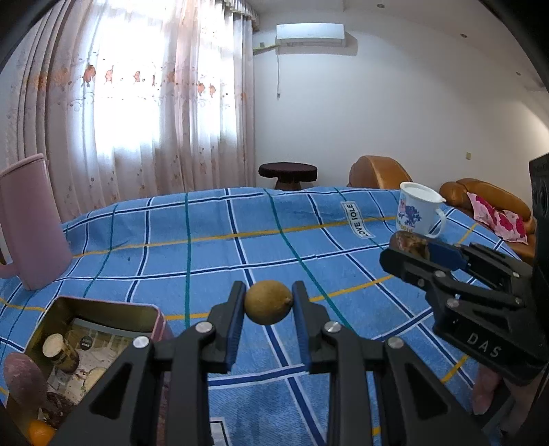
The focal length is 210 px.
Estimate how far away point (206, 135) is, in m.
1.56
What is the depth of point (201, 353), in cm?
6.7
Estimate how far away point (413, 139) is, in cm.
188.5
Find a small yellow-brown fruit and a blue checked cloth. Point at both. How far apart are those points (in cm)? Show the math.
Small yellow-brown fruit: pixel (267, 301), depth ≈ 10.2 cm
Blue checked cloth: pixel (176, 253), depth ≈ 30.3 cm
Gap in the image plane ≈ 14.3 cm
Depth gap = 30.3 - 10.2 = 20.1 cm
Straight-line distance = √(gap in the image plane² + depth gap²) = √(14.3² + 20.1²) = 24.7 cm
